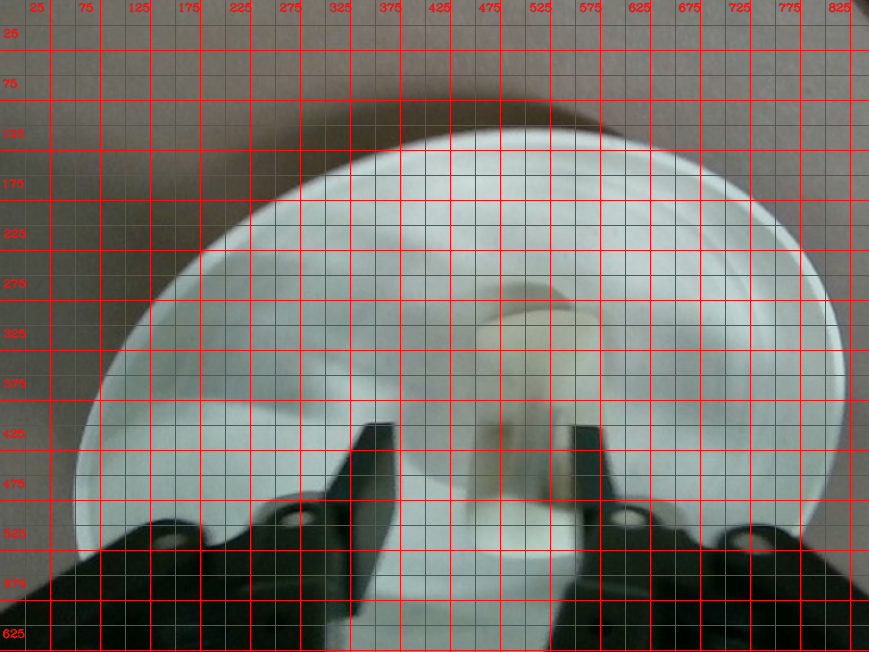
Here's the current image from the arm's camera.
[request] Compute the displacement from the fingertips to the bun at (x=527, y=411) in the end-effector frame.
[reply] right: 0.011 meters; up: 0.022 meters; back: 0.006 meters
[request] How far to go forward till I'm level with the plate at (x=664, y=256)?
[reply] roughly 0.007 meters
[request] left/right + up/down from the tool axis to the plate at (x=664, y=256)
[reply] right: 0.044 meters; up: 0.055 meters
